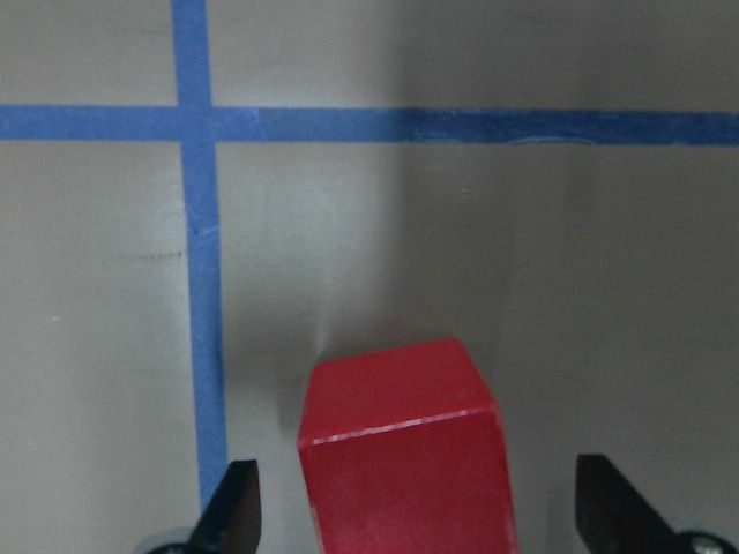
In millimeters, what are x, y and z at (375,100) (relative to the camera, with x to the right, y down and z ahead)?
(1, -53, 158)

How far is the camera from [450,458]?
13.0cm

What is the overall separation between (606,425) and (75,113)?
19.5 cm

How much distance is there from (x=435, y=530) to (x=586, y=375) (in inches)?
3.09

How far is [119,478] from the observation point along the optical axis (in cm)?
18.0

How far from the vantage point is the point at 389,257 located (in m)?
0.168

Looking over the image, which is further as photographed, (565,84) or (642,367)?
(642,367)

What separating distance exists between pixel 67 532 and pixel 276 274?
0.117m

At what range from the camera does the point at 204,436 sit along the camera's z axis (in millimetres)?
178

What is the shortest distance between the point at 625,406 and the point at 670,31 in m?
0.119

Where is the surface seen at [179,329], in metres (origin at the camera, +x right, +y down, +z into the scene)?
(-0.061, 0.016, 0.170)

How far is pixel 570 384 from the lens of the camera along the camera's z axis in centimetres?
18.0

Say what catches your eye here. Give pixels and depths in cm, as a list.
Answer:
- red block (404, 462): 13.0 cm

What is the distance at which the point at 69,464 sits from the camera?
17.8cm

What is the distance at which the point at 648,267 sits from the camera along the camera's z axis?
172 millimetres

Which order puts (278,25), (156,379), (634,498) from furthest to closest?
1. (156,379)
2. (278,25)
3. (634,498)

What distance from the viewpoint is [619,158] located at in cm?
16.4
